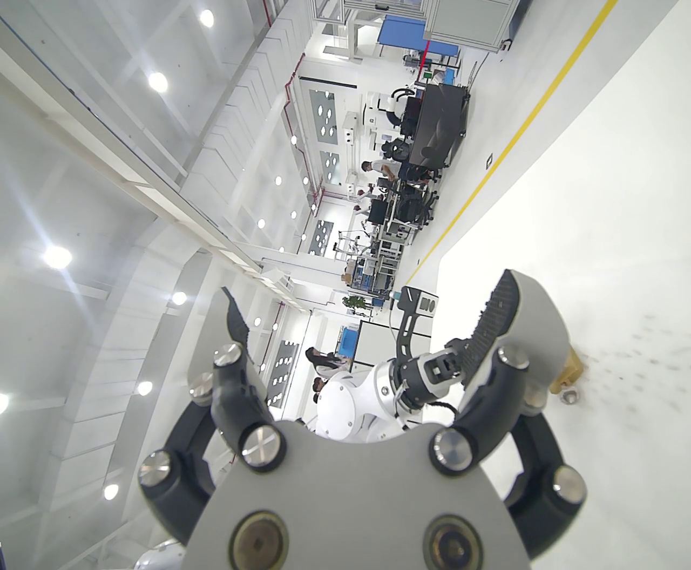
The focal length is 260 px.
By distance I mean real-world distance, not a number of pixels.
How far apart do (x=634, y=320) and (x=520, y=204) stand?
284mm

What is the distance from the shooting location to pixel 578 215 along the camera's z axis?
324mm

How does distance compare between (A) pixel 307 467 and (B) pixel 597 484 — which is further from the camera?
(B) pixel 597 484

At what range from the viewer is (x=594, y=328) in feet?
0.892

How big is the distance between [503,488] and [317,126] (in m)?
7.986

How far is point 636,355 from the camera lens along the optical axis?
227 mm

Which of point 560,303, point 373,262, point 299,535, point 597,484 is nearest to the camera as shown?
point 299,535

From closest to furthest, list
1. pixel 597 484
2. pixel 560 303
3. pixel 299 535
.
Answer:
1. pixel 299 535
2. pixel 597 484
3. pixel 560 303

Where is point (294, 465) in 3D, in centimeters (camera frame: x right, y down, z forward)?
(-1.6, 5.3, 6.9)

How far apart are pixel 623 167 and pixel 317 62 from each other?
7614 mm

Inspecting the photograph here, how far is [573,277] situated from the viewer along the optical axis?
1.028 ft

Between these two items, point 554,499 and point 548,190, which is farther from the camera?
point 548,190

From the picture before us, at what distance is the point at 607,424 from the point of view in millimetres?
234

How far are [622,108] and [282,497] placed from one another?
482 millimetres

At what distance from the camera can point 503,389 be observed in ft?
0.281

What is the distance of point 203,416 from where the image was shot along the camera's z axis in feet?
0.308

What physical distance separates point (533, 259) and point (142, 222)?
16.442 feet

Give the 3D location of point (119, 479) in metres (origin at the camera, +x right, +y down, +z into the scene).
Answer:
(-3.758, 3.340, 3.676)

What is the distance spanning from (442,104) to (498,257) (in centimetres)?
422.4

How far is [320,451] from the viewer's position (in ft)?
0.238

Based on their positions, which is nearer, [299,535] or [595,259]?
[299,535]

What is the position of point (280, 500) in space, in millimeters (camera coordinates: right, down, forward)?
(-18, 57, 61)

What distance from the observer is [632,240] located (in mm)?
250
